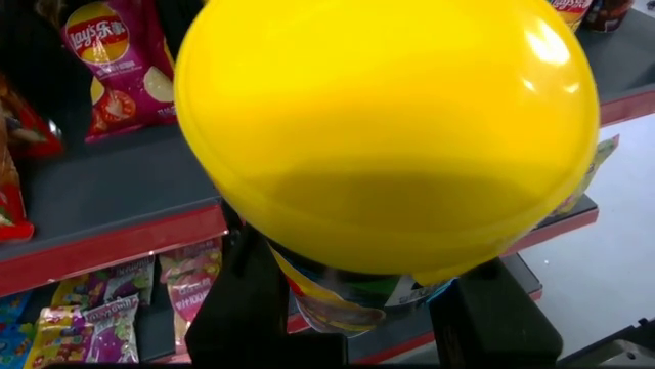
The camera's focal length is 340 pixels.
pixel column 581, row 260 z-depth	52 inches
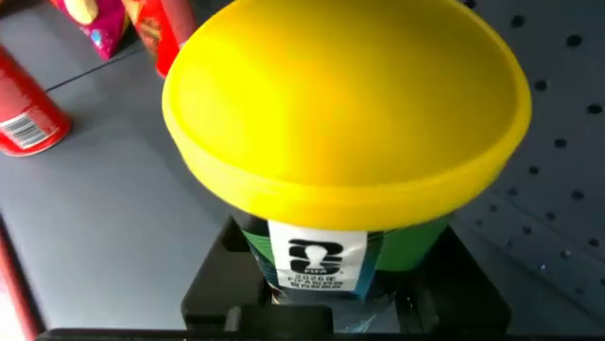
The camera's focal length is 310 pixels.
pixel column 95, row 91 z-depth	15 inches
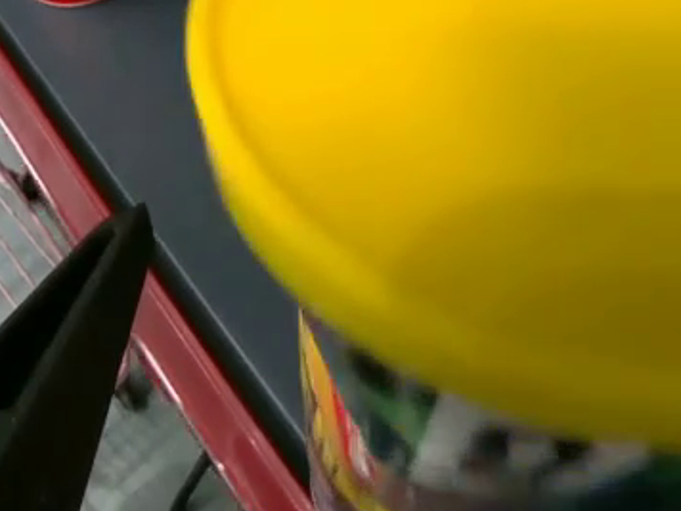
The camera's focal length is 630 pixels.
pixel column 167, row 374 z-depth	11 inches
